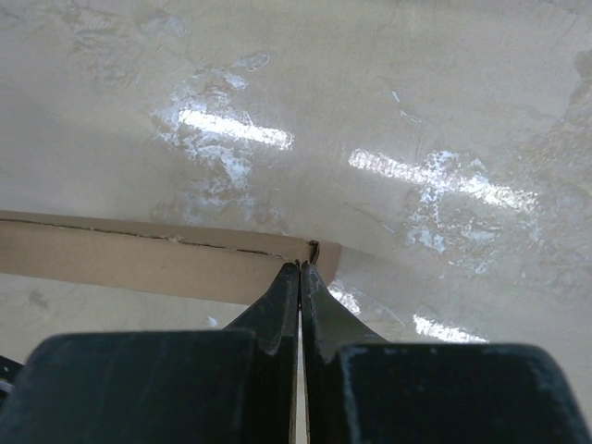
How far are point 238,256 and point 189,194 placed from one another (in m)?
0.171

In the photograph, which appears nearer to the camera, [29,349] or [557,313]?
[557,313]

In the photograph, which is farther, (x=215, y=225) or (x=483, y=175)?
(x=215, y=225)

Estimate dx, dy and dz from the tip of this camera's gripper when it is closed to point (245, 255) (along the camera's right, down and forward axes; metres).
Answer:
(-0.024, -0.006, 0.009)

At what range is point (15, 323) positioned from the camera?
356 millimetres

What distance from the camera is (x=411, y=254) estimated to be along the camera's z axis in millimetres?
277

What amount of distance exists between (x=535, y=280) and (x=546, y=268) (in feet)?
0.037

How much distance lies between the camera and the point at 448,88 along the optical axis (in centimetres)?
26.4

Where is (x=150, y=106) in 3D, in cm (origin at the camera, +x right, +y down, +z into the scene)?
(-13.2, -10.4, 31.2)

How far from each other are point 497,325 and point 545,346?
3.6 cm

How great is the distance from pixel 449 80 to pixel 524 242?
0.130 metres

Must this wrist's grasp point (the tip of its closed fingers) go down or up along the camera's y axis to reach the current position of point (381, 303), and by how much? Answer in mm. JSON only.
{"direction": "down", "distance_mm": 41}

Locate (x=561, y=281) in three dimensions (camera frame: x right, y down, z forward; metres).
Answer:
(0.184, 0.039, 0.257)

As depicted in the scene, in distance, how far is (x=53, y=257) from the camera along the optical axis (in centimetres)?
18.1

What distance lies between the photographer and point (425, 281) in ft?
0.905

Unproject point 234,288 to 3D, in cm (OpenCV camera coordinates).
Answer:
(-3.0, 2.7, 16.0)

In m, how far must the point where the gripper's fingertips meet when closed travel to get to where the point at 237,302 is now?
0.034

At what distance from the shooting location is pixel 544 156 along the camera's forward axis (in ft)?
0.834

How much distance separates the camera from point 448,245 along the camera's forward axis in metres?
0.271

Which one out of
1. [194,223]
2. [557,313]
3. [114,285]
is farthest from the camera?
[194,223]

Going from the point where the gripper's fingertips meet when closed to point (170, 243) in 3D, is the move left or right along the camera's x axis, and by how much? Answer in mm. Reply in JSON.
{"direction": "left", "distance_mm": 60}

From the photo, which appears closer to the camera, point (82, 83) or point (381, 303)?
point (381, 303)

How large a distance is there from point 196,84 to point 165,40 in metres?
0.048

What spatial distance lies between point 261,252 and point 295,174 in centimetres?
14.3

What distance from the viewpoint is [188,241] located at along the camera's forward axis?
16.9 cm

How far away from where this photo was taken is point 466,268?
26.9cm

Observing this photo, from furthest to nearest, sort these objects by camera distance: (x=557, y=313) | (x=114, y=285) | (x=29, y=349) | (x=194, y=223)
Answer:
(x=29, y=349) > (x=194, y=223) > (x=557, y=313) > (x=114, y=285)
